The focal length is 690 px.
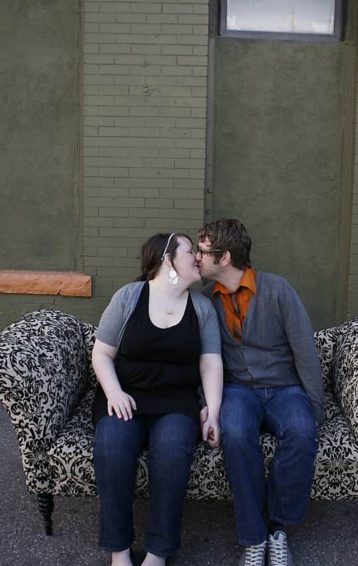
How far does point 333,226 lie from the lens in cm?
574

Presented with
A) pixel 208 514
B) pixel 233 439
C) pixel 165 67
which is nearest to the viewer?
pixel 233 439

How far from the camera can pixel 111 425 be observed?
2.94m

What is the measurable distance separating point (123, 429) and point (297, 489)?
31.1 inches

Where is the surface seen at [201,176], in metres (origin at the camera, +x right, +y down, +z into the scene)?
(0.18, -0.84, 5.47)

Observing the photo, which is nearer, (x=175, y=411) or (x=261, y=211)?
(x=175, y=411)

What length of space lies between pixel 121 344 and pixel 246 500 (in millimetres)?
870

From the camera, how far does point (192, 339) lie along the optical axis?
3131 millimetres

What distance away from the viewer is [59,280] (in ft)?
18.6

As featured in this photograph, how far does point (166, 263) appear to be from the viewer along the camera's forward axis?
3213 millimetres

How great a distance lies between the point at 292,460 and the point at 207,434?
38 centimetres

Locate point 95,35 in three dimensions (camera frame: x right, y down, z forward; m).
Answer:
(-0.64, -1.92, 5.42)

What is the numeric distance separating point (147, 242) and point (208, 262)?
0.30m

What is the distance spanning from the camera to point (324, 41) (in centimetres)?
560

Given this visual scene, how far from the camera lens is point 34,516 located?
353 centimetres

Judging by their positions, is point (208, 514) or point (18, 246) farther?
point (18, 246)

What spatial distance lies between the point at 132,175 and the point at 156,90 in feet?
2.27

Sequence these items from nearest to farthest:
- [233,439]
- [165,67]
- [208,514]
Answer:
[233,439] < [208,514] < [165,67]

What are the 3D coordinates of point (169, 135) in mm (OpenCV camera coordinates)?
(-71, -1161, 5456)

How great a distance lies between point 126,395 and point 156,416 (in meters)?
0.16

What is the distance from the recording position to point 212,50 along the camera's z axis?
5.58 m

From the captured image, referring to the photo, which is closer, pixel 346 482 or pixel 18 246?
pixel 346 482

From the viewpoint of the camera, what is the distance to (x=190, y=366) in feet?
10.4
